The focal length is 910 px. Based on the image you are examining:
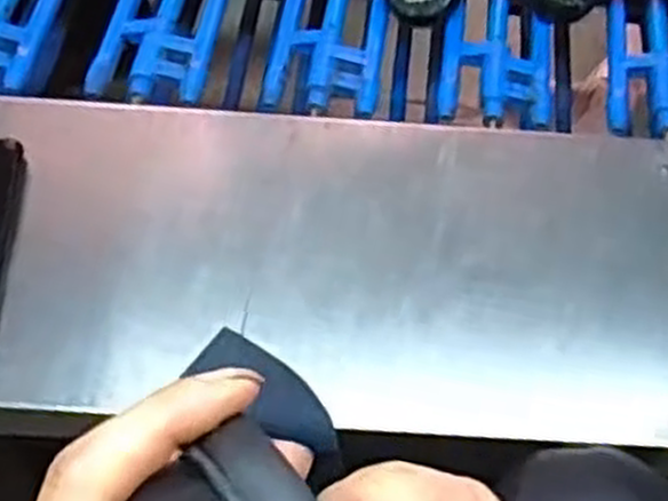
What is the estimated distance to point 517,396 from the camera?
570mm

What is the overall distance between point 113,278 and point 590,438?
1.075 feet

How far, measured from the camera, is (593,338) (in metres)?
0.588

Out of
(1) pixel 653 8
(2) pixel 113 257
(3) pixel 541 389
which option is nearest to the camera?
(3) pixel 541 389

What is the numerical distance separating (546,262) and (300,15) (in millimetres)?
340

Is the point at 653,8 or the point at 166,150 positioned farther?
the point at 653,8

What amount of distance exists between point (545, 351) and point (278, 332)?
17.2 cm

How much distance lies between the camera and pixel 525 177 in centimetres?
64.6

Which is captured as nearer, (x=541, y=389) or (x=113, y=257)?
(x=541, y=389)

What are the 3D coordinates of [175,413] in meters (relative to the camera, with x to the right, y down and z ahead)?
(-0.038, 0.039, 0.239)

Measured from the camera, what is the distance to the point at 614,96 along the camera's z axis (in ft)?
2.393

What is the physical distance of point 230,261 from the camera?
0.638 metres

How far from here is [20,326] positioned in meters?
0.630

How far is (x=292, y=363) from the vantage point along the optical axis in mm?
594

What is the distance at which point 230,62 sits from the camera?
1.052 metres

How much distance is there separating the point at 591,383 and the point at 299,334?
0.621 feet

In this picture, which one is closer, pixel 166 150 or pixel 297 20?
pixel 166 150

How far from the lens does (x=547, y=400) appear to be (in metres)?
0.567

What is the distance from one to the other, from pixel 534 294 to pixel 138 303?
260mm

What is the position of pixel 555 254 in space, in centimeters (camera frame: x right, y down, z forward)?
(15.3, 0.3, 62.0)

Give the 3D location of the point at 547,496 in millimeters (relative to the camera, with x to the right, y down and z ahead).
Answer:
(117, 134, 501)

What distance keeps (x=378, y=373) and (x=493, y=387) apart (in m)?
0.073

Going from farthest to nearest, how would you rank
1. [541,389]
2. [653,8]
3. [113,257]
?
[653,8] → [113,257] → [541,389]
